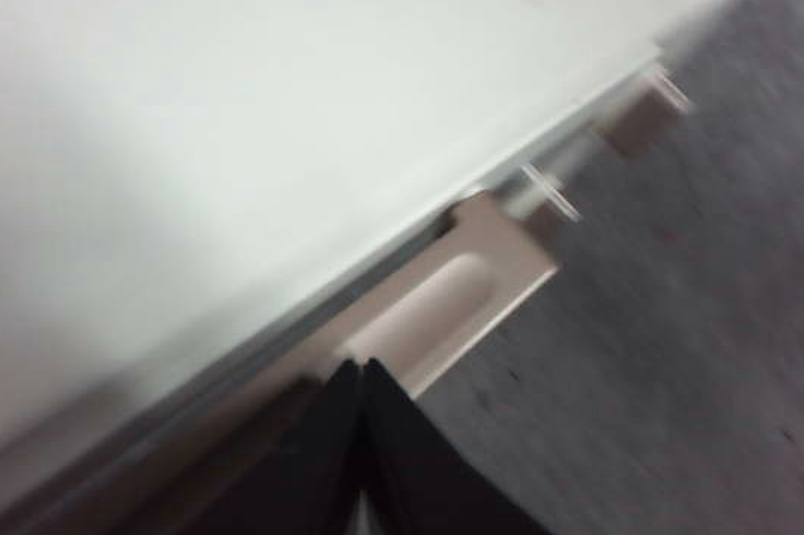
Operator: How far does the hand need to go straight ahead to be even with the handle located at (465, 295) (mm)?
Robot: Looks like 22 mm.
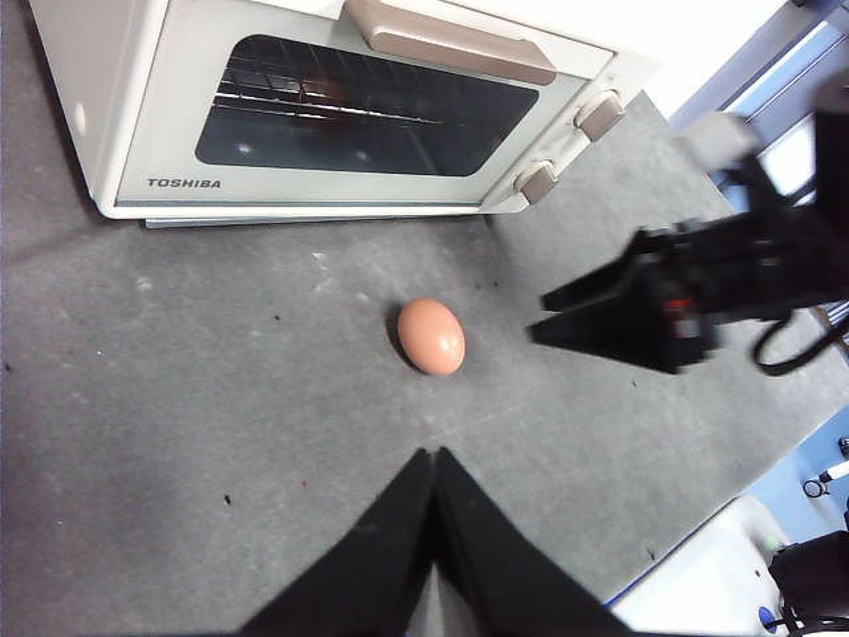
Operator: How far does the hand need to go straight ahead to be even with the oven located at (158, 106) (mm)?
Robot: Looks like 197 mm.
